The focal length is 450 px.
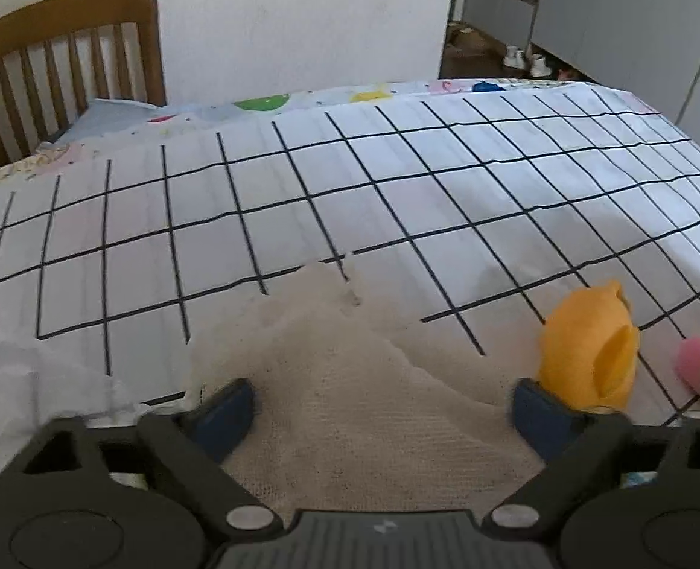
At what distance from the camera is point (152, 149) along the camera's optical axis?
274 millimetres

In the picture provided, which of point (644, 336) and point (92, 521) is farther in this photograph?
point (644, 336)

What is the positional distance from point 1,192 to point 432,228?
0.296m

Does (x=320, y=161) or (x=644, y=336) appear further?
(x=320, y=161)

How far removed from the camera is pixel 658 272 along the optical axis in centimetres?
22.5

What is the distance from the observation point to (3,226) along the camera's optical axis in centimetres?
22.5

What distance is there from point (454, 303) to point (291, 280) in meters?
0.075

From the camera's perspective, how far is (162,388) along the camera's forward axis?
170 mm

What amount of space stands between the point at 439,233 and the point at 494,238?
1.23 inches

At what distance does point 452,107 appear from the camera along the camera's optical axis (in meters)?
0.326

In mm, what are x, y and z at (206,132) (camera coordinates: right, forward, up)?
(-99, 287, 103)

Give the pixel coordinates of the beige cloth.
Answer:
(364, 388)

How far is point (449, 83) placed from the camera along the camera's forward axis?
1.170ft

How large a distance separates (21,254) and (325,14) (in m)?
0.940

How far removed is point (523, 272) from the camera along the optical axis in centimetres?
21.9

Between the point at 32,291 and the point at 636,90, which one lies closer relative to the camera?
the point at 32,291

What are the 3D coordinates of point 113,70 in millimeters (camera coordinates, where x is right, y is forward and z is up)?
(-466, 717, 408)

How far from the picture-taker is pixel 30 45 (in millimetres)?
607
